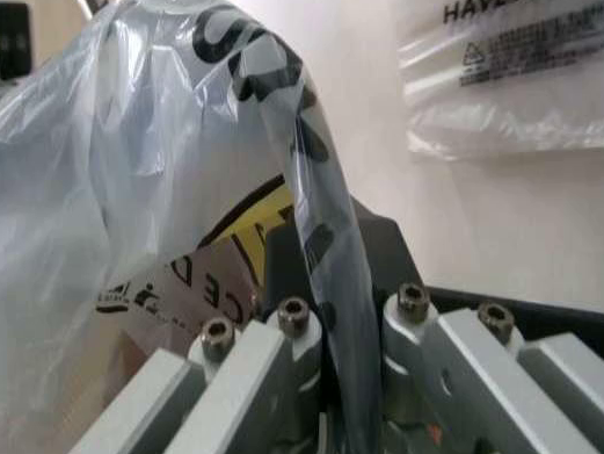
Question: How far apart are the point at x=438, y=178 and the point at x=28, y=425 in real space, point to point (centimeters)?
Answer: 46.5 centimeters.

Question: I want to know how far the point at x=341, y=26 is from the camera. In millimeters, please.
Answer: 490 millimeters.

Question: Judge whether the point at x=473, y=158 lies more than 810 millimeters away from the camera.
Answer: Nope.

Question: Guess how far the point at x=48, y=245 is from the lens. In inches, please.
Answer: 6.0 inches.

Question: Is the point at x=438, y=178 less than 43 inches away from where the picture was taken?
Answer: Yep.

